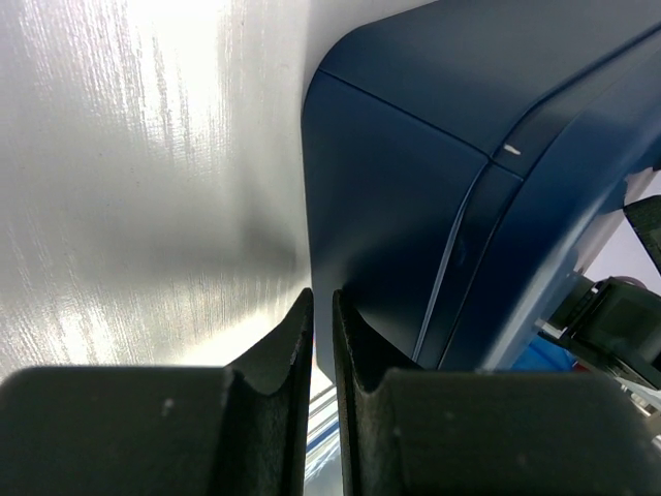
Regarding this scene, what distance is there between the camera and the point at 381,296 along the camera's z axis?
126mm

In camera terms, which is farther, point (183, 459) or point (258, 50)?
point (258, 50)

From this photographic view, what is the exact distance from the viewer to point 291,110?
10.5 cm

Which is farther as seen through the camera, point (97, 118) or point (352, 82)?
point (352, 82)

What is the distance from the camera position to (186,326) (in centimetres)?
12.5

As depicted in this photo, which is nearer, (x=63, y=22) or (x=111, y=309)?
(x=63, y=22)

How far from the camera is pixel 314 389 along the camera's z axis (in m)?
0.232

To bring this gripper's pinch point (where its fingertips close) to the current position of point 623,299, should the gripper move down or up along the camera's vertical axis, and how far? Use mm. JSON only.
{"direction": "down", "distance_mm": 28}

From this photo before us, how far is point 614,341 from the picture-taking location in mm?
365

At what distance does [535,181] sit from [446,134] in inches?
0.82

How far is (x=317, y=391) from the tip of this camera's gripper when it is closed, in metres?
0.109

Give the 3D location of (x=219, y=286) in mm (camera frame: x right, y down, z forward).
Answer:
(-35, 11, 125)

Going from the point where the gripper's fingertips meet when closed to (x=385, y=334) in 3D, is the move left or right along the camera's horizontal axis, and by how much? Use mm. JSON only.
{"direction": "right", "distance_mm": 21}

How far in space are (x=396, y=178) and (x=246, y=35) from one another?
4.6 centimetres

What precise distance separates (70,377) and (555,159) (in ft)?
0.282

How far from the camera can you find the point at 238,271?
12.7 cm

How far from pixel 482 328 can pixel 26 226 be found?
102 mm

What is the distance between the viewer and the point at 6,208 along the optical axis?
0.073 m

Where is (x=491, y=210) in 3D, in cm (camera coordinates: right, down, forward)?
(3.4, -0.8, 8.6)

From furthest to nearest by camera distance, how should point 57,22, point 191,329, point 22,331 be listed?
point 191,329
point 22,331
point 57,22

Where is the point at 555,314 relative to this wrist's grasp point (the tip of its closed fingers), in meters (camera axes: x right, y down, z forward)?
(0.227, 0.046, 0.253)

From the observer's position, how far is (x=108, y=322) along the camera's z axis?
0.104 metres

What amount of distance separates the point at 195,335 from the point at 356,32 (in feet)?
0.333

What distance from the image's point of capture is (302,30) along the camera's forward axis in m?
0.093

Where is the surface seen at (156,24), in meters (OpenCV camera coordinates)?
(-0.031, -0.040, 0.072)

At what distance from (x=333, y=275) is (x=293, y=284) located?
19 mm

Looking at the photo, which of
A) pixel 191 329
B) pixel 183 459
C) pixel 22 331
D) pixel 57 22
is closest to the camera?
pixel 183 459
